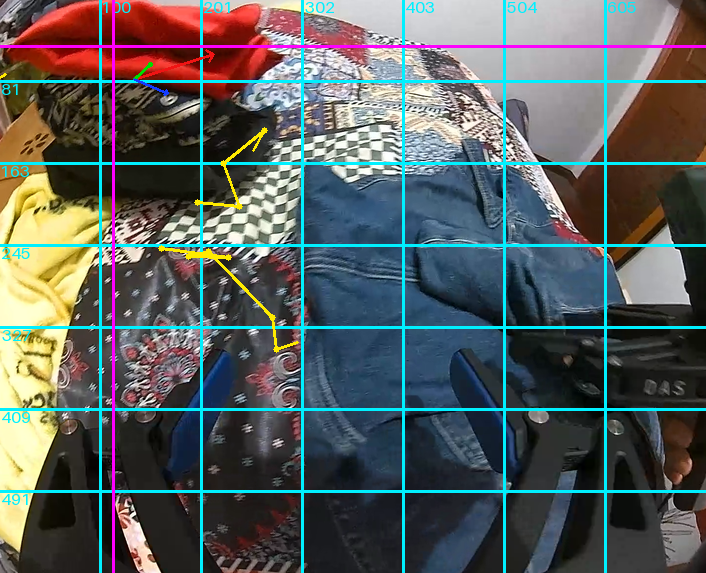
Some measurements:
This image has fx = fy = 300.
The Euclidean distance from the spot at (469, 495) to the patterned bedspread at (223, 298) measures 22.3 cm.
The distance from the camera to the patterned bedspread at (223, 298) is 23.1 cm.
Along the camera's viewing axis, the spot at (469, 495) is 12.3 cm out.
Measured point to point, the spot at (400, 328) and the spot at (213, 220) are 21.5 cm apart.
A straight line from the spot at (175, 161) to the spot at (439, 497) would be 32.4 cm long.
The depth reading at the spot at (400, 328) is 19.2 cm.
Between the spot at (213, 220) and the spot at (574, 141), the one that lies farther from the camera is the spot at (574, 141).
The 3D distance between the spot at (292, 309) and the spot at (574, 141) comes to 233.7 cm.
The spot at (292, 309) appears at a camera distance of 21.9 cm.
